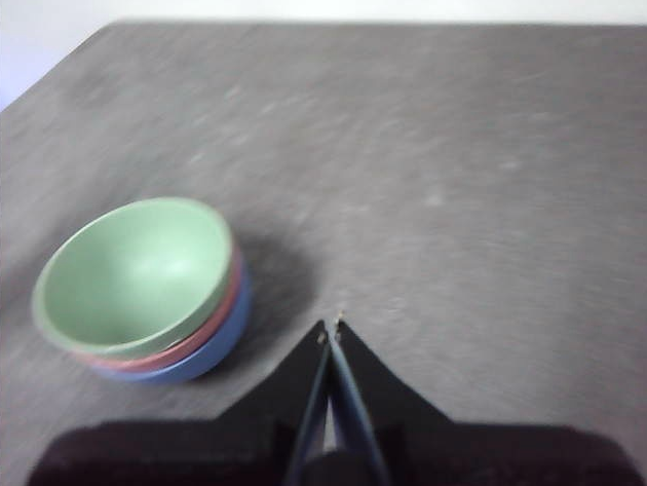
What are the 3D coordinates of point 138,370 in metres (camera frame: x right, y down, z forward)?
(-0.137, 0.094, 0.346)

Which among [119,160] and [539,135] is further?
[119,160]

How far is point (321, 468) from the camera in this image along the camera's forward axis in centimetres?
7.8

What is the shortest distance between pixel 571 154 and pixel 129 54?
74.8 centimetres

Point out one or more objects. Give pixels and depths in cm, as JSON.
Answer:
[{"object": "blue ribbed bowl", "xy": [221, 340], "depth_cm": 37.9}, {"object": "green bowl", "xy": [135, 270], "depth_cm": 43.9}, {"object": "red bowl", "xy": [215, 318], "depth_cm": 35.8}]

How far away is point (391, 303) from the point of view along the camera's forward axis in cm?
42.2

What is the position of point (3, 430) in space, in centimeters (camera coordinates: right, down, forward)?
(-29.5, 17.3, 43.0)

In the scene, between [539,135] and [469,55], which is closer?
[539,135]

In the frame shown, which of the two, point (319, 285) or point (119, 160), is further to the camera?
point (119, 160)

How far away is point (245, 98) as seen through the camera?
0.677 m

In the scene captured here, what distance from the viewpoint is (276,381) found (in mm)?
93

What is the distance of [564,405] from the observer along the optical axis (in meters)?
0.340

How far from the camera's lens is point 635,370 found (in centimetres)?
34.2

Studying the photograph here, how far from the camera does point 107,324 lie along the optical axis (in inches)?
16.06

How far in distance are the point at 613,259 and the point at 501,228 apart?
96 mm

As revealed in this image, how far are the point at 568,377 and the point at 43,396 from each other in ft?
1.517

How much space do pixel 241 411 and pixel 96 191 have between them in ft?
2.008

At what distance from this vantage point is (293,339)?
42.4 cm
